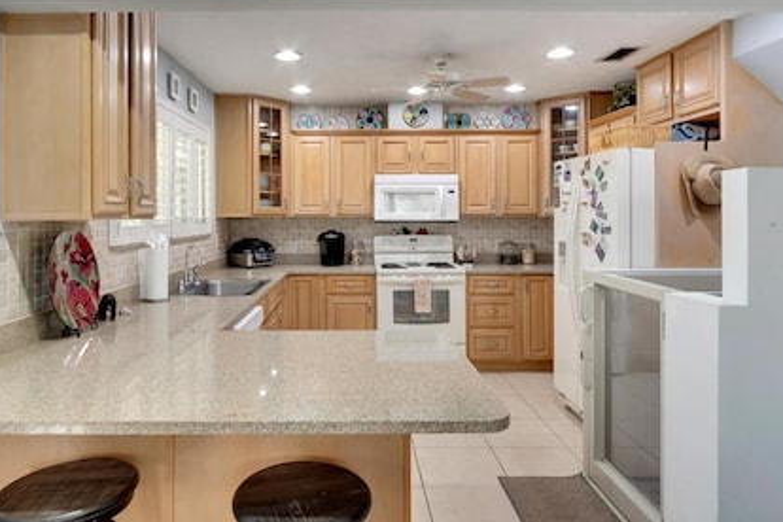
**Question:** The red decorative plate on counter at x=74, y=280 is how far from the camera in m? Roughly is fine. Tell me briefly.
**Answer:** The red decorative plate on counter at x=74, y=280 sits 2.3m from the camera.

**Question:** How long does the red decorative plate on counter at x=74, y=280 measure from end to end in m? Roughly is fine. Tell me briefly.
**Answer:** The estimated length of the red decorative plate on counter at x=74, y=280 is 0.4m.

